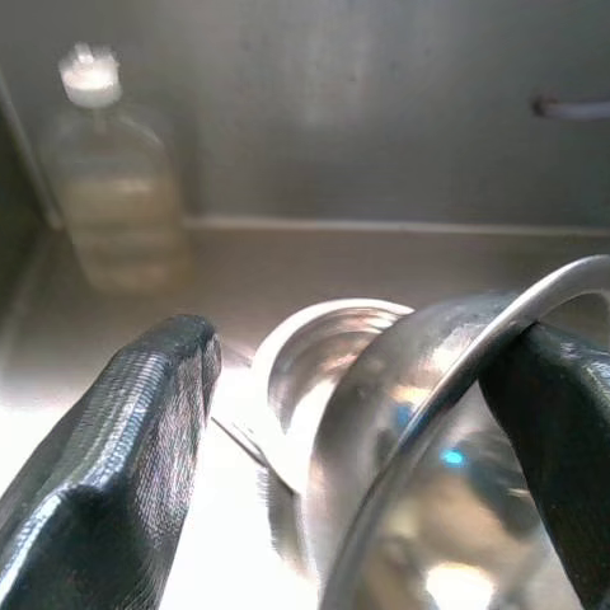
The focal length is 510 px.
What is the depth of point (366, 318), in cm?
33.1
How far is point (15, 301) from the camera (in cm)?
34.7
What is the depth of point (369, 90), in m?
0.34
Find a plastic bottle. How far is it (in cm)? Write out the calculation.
Position in the image: (108, 168)
Edges: (68, 56), (154, 291)
Apparent size = √((154 − 68)² + (291 − 56)²) = 250 px
Real size ≈ 15.7 cm
Distance = focal length × real size ÷ apparent size = 510 × 15.7 ÷ 250 = 32.0 cm
